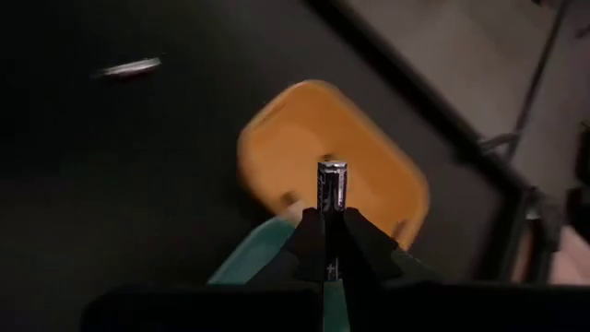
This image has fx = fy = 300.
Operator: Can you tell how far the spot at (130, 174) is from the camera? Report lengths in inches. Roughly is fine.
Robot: 9
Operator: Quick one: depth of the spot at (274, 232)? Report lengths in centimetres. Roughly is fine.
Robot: 21
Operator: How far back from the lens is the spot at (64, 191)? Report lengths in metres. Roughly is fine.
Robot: 0.21
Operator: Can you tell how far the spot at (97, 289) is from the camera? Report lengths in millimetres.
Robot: 205
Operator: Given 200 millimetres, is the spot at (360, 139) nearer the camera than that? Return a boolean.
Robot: False
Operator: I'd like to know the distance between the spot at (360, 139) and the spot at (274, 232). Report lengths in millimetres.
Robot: 119
